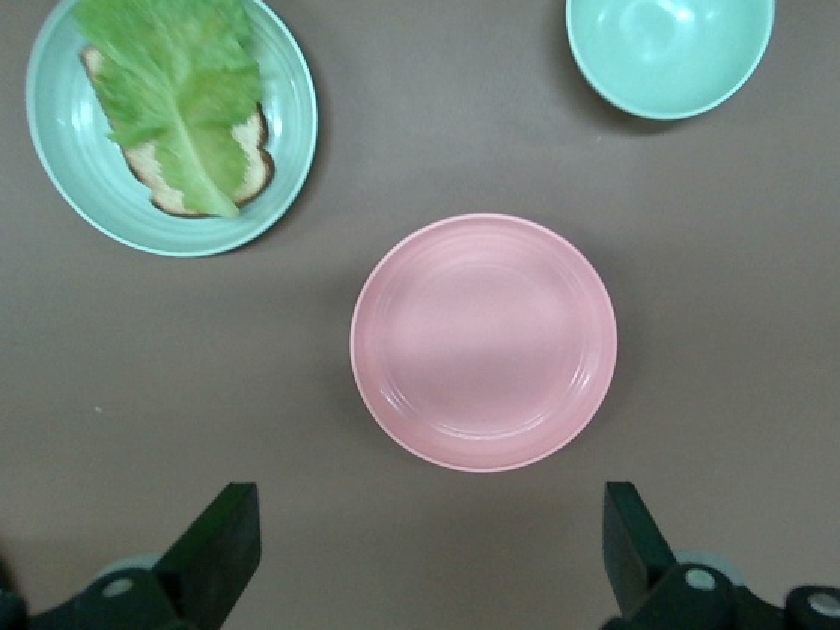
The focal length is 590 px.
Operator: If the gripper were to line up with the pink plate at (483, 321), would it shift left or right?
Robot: right
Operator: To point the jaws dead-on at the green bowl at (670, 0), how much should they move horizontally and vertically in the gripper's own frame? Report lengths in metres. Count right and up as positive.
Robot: (0.151, 0.233)
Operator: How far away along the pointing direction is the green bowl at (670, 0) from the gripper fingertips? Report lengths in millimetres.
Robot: 265
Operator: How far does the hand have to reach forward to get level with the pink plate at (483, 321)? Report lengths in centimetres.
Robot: 29.3
